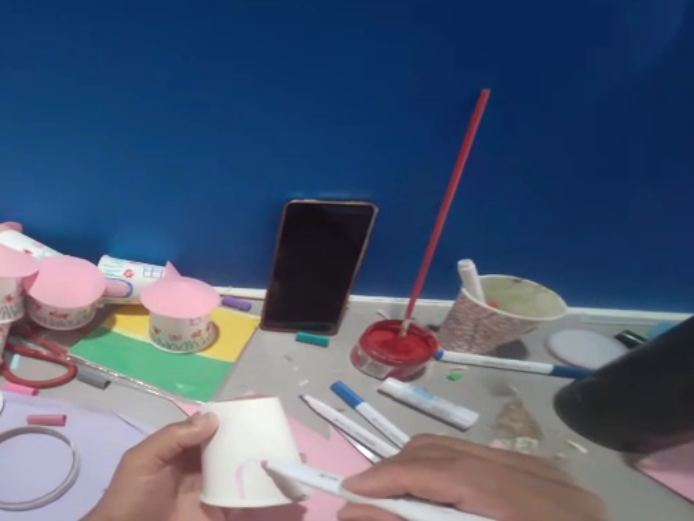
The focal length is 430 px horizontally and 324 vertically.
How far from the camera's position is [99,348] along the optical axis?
403 mm

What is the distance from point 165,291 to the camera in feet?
1.18

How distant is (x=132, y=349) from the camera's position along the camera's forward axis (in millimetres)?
422

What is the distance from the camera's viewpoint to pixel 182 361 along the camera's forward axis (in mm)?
445

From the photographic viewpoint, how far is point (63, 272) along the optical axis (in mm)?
340

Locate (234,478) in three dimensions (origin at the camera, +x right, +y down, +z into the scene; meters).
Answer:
(-0.052, 0.155, 0.210)

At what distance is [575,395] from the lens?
433mm

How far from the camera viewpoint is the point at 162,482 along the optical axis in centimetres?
20.3

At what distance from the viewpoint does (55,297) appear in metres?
0.32

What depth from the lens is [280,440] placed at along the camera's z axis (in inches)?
9.39

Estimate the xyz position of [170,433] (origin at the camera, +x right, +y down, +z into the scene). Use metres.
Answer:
(-0.090, 0.126, 0.212)

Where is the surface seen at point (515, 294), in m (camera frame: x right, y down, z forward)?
(0.142, 0.046, 0.482)

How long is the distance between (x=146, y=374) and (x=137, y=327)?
0.08m
